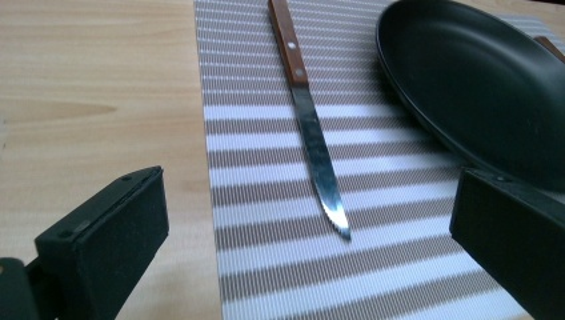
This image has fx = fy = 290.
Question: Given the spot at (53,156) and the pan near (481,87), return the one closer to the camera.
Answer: spot at (53,156)

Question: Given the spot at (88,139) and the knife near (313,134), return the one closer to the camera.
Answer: spot at (88,139)

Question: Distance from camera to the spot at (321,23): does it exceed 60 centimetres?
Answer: No.

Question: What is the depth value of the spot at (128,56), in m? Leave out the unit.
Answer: 0.190

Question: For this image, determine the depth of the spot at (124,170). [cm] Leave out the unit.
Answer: 15.0

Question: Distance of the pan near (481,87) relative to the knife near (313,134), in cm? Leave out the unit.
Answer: 17.6

